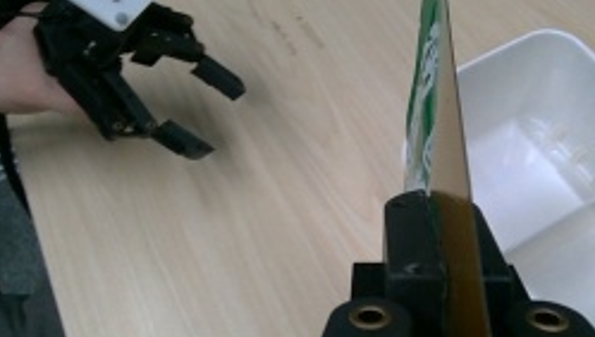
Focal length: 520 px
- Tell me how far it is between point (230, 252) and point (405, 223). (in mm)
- About 331 millimetres, straight-line.
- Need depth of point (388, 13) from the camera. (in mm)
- Somewhere near 505 millimetres.
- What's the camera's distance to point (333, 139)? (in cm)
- It's 44.3 centimetres away.
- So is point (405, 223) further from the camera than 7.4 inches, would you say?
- No.
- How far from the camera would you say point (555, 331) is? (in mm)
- 62 millimetres or so.
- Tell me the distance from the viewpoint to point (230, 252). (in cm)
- About 41.0 centimetres from the camera.
